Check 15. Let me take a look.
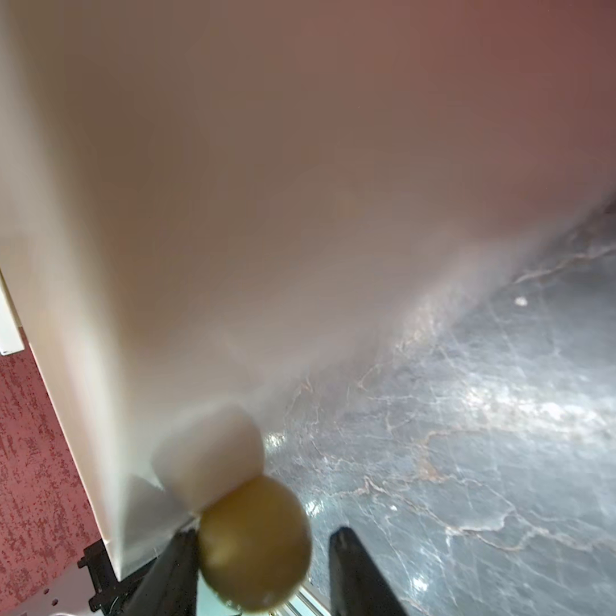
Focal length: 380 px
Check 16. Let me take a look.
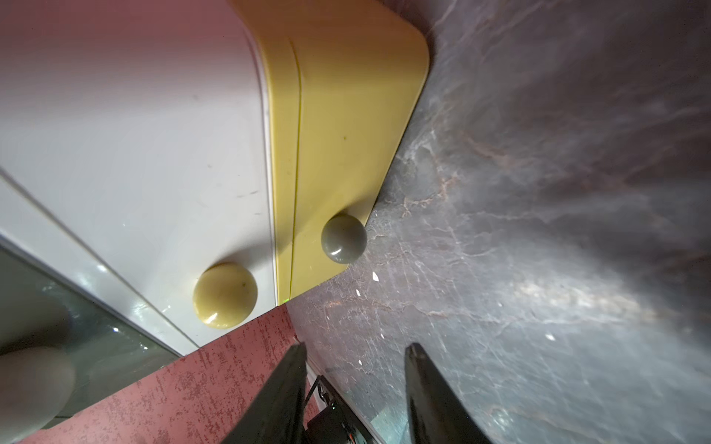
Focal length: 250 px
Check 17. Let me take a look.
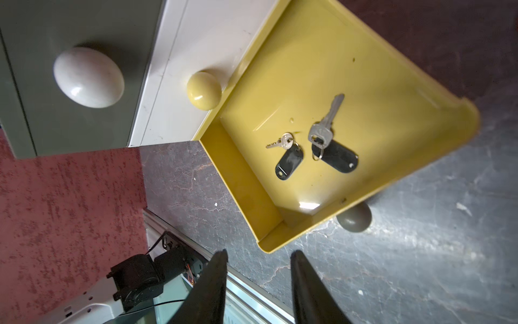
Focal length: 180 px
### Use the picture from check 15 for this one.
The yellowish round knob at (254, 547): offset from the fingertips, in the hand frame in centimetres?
left: 0.1 cm / up: 0.9 cm / back: 0.5 cm

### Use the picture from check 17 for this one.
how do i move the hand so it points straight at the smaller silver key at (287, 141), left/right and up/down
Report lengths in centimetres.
right: 3.7 cm / up: 0.5 cm

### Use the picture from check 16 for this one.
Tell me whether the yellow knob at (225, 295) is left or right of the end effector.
left

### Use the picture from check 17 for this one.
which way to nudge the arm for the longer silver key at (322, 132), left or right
right

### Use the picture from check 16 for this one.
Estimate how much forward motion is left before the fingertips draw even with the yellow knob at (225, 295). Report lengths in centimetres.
2.2 cm

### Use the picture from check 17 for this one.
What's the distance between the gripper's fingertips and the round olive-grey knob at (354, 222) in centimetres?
10.2 cm

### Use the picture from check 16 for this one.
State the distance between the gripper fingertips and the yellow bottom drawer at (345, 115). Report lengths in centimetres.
8.8 cm

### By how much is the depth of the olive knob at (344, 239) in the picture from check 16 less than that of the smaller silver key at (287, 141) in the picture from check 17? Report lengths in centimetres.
8.0 cm

